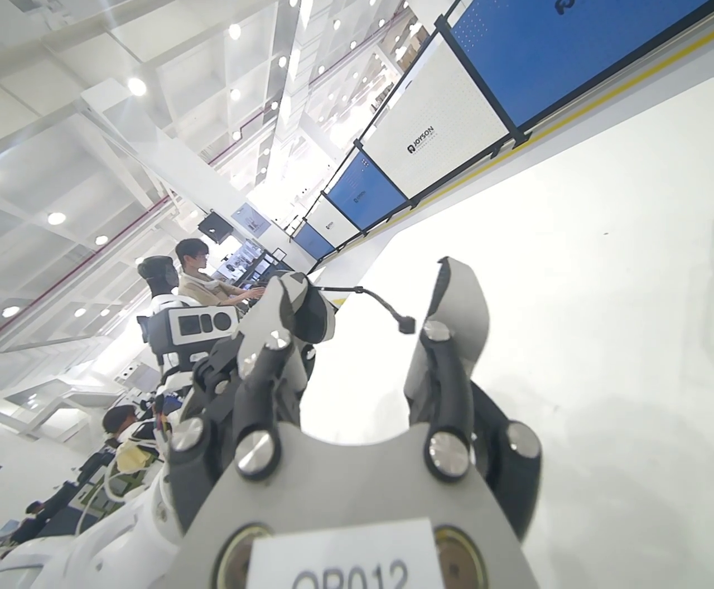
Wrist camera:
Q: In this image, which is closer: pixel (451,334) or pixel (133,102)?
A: Pixel (451,334).
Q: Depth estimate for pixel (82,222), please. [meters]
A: It's 4.08 m away.
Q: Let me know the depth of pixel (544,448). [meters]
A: 0.17 m.
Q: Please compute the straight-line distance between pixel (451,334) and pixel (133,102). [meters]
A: ~5.23 m
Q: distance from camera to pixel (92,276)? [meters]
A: It's roughly 4.55 m from the lens.
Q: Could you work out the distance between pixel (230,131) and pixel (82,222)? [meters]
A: Best guess: 3.04 m.
